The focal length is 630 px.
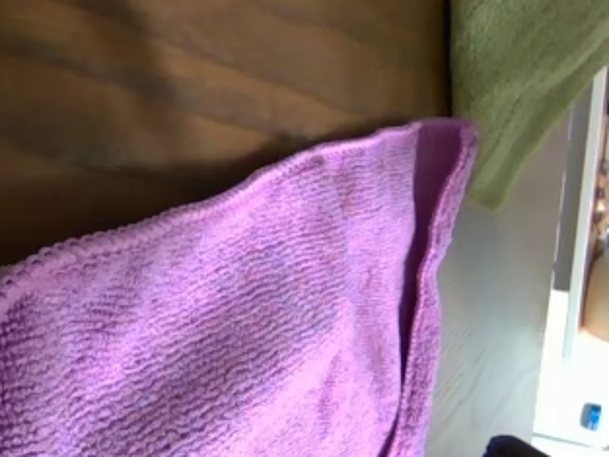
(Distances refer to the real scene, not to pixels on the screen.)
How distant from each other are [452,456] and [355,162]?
31.2cm

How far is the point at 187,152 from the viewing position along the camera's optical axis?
5.81 inches

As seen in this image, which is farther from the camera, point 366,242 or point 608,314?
point 608,314

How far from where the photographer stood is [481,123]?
0.333 meters

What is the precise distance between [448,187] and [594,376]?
3700mm

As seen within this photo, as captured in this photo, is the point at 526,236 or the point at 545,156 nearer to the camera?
the point at 526,236

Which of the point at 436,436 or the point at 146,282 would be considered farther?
the point at 436,436

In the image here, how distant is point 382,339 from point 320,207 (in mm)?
90

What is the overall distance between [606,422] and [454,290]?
11.999 feet

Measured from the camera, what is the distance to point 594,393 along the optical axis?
362.6 centimetres

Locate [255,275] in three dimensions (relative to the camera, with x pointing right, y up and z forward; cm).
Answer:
(-1.4, -1.3, 16.9)

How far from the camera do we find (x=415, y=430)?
30.2 centimetres

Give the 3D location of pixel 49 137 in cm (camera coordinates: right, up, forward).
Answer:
(-4.6, 1.7, 10.9)

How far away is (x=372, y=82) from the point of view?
24.8 cm

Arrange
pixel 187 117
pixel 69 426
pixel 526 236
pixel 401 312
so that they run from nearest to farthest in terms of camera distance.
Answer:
pixel 69 426 < pixel 187 117 < pixel 401 312 < pixel 526 236

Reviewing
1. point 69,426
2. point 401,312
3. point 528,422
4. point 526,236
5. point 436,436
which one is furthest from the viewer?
point 528,422

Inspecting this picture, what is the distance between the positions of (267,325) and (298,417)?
0.048 m

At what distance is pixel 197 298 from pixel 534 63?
22.7 cm

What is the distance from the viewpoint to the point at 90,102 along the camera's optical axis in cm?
11.8

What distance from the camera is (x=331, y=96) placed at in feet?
0.713

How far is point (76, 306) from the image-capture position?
112mm

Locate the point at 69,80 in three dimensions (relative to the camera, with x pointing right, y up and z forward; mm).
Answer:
(-44, 28, 112)

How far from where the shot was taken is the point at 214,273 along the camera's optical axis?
0.501 ft
